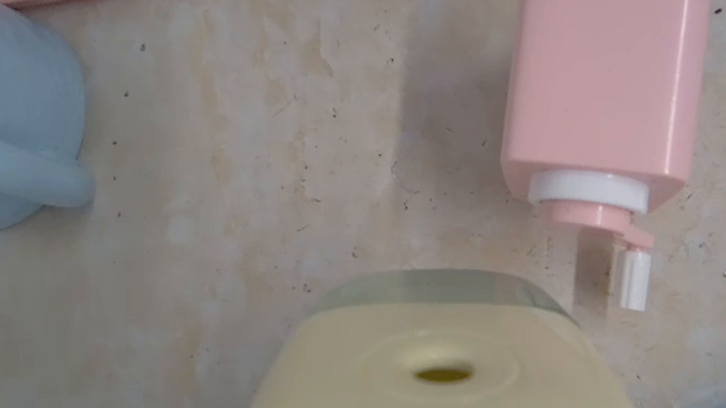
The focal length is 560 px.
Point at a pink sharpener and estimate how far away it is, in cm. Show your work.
Pixel: (604, 98)
Opposite edges: (506, 113), (693, 136)
Size in pixels = √((693 - 506)² + (136 - 113)²) = 188 px
Actual size ≈ 4.9 cm
Depth = focal length · actual size / size in pixels = 560 · 4.9 / 188 = 14.6 cm
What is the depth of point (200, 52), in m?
0.26
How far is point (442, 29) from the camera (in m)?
0.24
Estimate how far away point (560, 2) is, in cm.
15.7
